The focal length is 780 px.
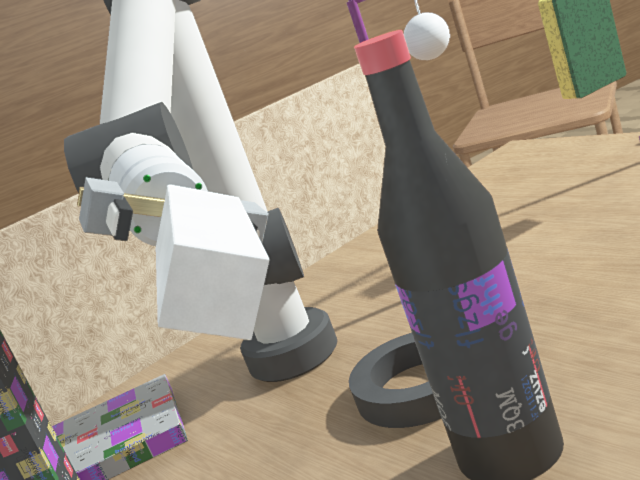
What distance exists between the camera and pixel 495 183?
1.115 metres

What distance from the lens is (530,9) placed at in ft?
7.853

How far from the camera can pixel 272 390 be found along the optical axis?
764 mm

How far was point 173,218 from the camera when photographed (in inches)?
15.48

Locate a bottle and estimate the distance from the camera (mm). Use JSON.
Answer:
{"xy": [457, 284], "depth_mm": 474}

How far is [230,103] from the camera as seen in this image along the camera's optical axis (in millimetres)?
3321

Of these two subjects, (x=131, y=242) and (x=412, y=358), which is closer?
(x=412, y=358)

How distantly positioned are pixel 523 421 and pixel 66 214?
788 mm

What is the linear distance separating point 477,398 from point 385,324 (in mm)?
314

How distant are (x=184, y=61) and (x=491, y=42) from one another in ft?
6.349

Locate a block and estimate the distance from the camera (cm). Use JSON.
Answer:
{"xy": [208, 265], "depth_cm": 35.7}

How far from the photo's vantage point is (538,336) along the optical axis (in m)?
0.686

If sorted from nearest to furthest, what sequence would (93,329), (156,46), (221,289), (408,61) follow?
(221,289) < (408,61) < (156,46) < (93,329)

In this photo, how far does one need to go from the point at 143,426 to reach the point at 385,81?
441 mm

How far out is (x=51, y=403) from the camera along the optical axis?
1.105 m

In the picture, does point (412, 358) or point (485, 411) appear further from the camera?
point (412, 358)

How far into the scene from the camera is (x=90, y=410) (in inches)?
32.17

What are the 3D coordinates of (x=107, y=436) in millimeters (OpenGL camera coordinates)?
(-203, -188, -747)

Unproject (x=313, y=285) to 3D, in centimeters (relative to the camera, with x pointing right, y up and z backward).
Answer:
(-0.8, -5.8, -98.9)
